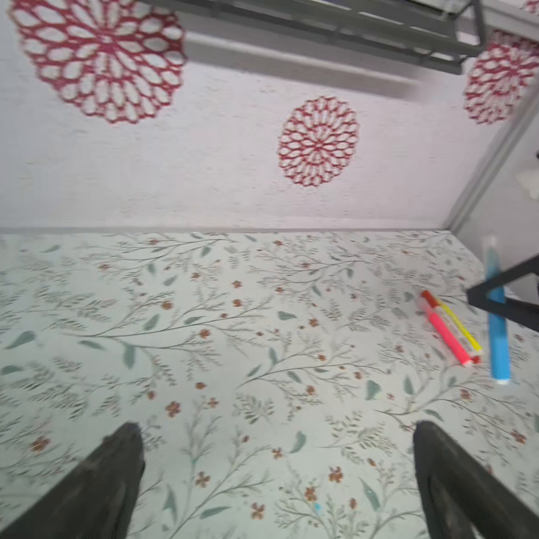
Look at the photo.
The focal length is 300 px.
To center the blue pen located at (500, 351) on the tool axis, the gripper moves 209 mm right and 106 mm down.
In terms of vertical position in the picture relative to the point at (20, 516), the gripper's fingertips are further up.
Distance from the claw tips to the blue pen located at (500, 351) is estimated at 281 mm.
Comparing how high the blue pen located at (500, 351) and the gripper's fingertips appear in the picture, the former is higher.
